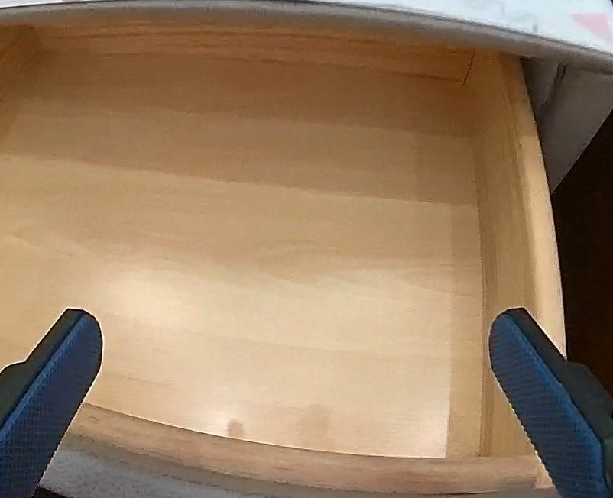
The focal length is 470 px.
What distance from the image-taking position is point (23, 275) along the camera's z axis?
0.876 feet

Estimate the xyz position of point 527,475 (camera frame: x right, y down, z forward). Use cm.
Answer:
(8.6, 9.3, 15.7)

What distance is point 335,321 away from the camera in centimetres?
26.2

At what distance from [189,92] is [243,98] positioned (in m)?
0.042

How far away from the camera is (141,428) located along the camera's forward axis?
16.5 centimetres

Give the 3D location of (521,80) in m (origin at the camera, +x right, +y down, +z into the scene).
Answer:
(0.128, -0.095, 0.244)

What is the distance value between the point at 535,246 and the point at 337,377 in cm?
12.2

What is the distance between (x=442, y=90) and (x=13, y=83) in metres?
0.359

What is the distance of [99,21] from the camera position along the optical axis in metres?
0.188

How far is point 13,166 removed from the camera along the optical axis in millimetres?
301

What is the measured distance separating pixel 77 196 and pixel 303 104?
0.564 ft

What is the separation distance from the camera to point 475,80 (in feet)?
0.999

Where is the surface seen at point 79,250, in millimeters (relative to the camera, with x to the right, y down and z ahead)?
(-144, 5, 276)

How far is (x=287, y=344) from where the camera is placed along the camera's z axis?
0.256 m

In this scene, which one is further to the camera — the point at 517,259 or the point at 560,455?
the point at 517,259

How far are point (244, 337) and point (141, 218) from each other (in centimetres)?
10.1

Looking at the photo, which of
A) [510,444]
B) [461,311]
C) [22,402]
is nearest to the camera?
[22,402]

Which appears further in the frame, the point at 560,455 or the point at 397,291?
the point at 397,291

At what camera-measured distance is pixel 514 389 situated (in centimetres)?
9.9

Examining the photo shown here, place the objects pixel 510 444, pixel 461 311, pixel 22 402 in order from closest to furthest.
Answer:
pixel 22 402 → pixel 510 444 → pixel 461 311

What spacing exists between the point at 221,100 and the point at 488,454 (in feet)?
0.946

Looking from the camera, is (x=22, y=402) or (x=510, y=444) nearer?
(x=22, y=402)

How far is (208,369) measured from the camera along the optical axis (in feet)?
0.818
